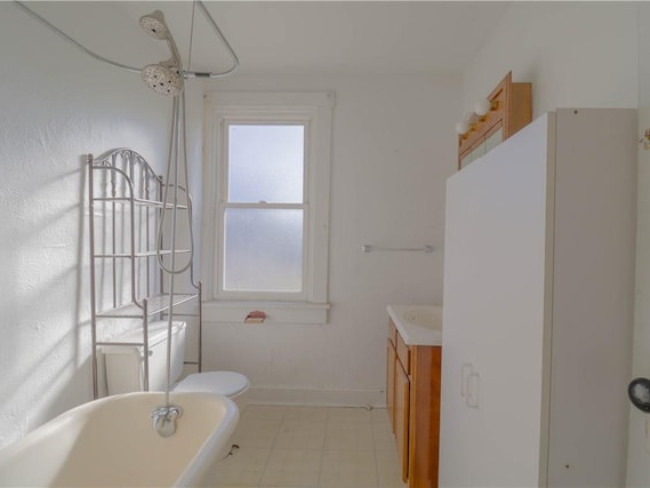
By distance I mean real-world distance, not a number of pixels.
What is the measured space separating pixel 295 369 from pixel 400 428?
3.27 feet

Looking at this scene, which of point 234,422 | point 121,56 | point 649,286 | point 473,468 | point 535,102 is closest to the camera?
point 649,286

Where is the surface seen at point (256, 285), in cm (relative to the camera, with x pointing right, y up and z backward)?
(-52, -31, -256)

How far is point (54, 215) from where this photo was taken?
1366mm

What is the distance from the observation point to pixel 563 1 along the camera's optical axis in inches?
48.5

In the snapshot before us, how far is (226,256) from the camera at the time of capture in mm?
2564

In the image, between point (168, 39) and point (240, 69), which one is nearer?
point (168, 39)

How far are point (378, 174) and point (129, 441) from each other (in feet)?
6.63

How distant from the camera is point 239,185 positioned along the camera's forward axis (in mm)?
2558

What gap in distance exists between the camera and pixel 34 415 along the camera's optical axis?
1.31 metres

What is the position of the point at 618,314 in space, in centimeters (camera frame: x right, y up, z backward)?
(62, -15, -69)

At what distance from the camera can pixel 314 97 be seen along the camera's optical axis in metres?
2.41

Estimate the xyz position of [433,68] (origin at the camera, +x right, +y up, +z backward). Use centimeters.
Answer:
(74, 120, -228)

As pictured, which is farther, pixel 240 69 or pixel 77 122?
pixel 240 69

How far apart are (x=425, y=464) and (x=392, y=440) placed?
2.13 ft

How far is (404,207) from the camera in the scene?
2.41m

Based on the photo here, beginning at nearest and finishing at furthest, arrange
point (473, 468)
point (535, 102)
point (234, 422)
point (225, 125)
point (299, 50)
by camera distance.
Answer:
1. point (473, 468)
2. point (234, 422)
3. point (535, 102)
4. point (299, 50)
5. point (225, 125)

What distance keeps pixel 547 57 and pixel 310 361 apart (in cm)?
221

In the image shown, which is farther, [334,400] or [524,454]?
[334,400]

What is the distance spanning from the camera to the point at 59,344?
141 cm

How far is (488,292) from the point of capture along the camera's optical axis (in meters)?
0.93

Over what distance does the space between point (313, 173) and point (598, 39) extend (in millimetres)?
1706

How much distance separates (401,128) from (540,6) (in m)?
1.08
